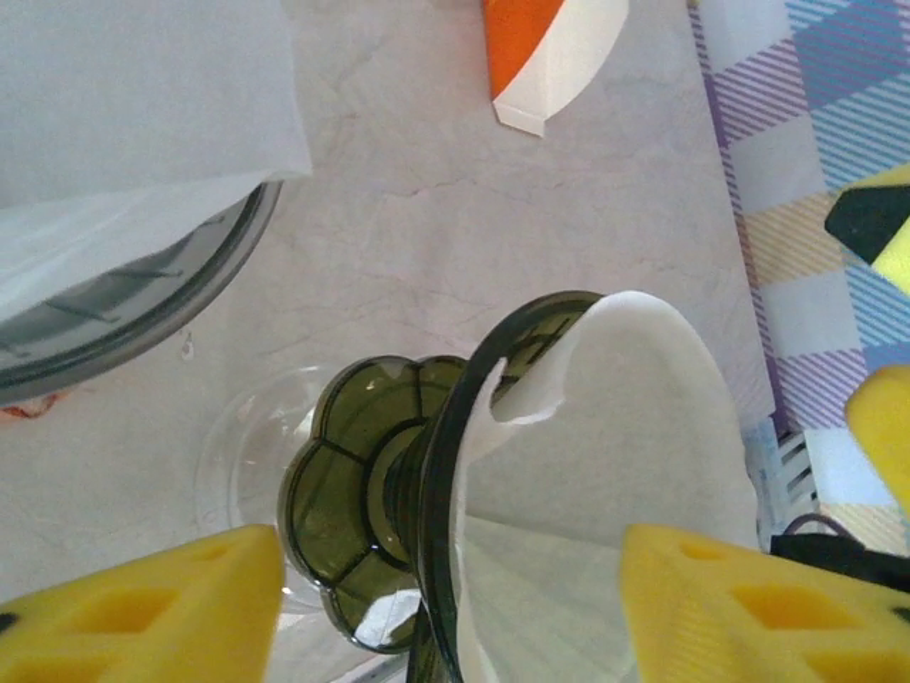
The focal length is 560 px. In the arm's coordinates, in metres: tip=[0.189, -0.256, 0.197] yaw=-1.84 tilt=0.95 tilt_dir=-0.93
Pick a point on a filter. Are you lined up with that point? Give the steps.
Filter: at (626, 427)
Spot straight below the gripper: (447, 554)
Offset right in the picture ≈ 0.074 m
Offset up in the picture ≈ 0.027 m
Picture right, in the arm's axes = (cos(yaw), sin(yaw)) = (cos(-1.84), sin(-1.84)) = (-0.266, -0.964)
Picture up, in the arm's axes = (-sin(yaw), cos(yaw)) = (0.964, -0.266)
Move = offset right × picture right + offset up × picture up = 0.074 × (-0.266, -0.964) + 0.027 × (0.964, -0.266) = (0.006, -0.079) m
New position = tip + move = (0.189, -0.256) + (0.006, -0.079) = (0.195, -0.335) m
Length of the move = √(0.006² + (-0.079)²) = 0.079 m
Lined up (within 0.02 m)? 0.079 ≥ 0.02, so no
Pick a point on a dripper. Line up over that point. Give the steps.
Dripper: at (349, 484)
Spot straight below the gripper: (447, 554)
Offset right in the picture ≈ 0.022 m (as if seen from straight overhead; perspective puts the point's pixel left of the landing spot)
Offset up in the picture ≈ 0.011 m
Picture right, in the arm's axes = (cos(yaw), sin(yaw)) = (cos(-1.84), sin(-1.84)) = (-0.266, -0.964)
Picture up, in the arm's axes = (-sin(yaw), cos(yaw)) = (0.964, -0.266)
Move = offset right × picture right + offset up × picture up = 0.022 × (-0.266, -0.964) + 0.011 × (0.964, -0.266) = (0.005, -0.024) m
New position = tip + move = (0.189, -0.256) + (0.005, -0.024) = (0.194, -0.280) m
Length of the move = √(0.005² + (-0.024)²) = 0.025 m
Lined up already (within 0.02 m)? 0.025 ≥ 0.02, so no
